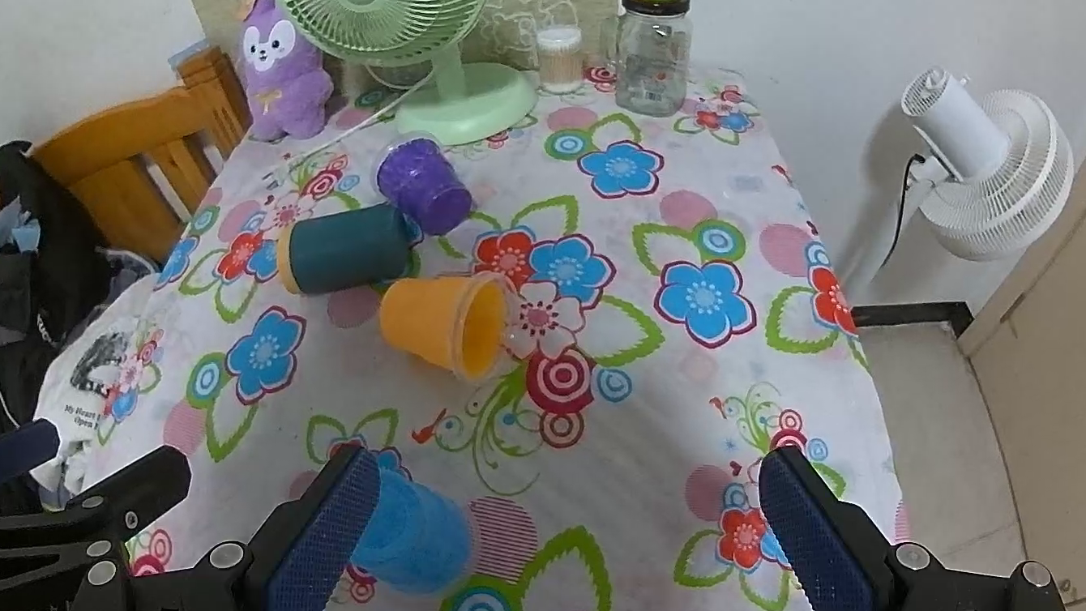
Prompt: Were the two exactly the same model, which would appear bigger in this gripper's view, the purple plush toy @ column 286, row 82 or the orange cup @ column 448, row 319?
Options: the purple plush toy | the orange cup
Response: the orange cup

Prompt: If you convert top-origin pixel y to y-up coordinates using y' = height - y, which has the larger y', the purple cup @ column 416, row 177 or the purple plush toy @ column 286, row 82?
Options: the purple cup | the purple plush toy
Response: the purple plush toy

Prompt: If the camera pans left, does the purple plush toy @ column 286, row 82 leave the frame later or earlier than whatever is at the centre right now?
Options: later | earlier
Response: later

